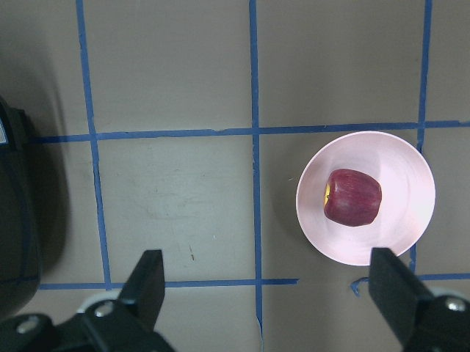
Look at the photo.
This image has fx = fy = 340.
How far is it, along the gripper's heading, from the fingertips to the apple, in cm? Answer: 27.8 centimeters
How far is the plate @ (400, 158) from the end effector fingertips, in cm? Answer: 40.4 centimeters
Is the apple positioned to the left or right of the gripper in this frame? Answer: right
